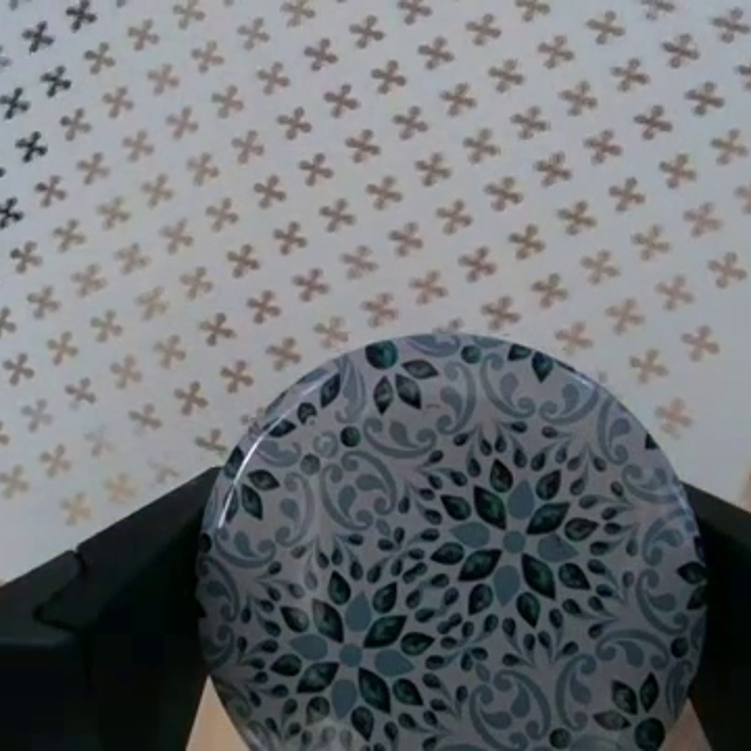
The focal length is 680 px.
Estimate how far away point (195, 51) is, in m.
0.146
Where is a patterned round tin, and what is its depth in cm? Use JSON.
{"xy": [451, 566], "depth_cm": 8.0}
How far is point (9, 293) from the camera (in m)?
0.142
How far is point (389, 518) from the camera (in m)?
0.080
